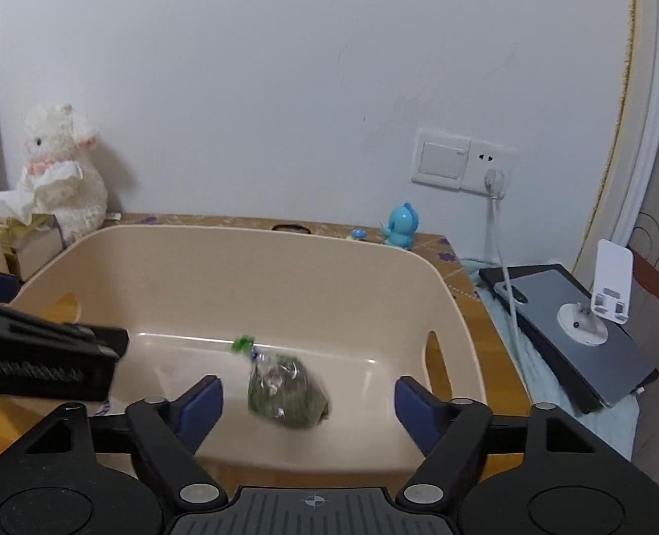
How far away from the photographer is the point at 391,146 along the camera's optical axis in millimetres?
579

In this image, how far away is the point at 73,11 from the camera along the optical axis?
41.8 centimetres

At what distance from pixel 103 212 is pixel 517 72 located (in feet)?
2.366

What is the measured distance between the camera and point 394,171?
60.0cm

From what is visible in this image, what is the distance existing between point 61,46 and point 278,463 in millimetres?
704

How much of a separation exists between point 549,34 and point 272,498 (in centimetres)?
70.5

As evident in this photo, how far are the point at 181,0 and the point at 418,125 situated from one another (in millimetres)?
422

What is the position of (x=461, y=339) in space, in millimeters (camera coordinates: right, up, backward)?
(82, -44, -222)

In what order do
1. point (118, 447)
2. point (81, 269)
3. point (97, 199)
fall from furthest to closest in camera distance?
point (97, 199) > point (81, 269) > point (118, 447)

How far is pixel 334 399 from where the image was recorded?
308mm

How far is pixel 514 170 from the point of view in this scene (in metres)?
0.594

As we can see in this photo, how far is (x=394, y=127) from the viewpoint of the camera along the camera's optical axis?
0.562 metres

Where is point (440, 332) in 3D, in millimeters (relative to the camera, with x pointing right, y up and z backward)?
(80, -45, -261)

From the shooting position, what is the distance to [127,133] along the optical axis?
1.796 ft

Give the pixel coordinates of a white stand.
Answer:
(586, 315)

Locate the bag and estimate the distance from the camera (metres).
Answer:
(286, 391), 0.281 metres

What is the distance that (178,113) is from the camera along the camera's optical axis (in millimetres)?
537

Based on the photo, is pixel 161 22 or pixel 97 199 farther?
pixel 97 199

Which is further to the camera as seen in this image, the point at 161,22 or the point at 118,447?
the point at 161,22
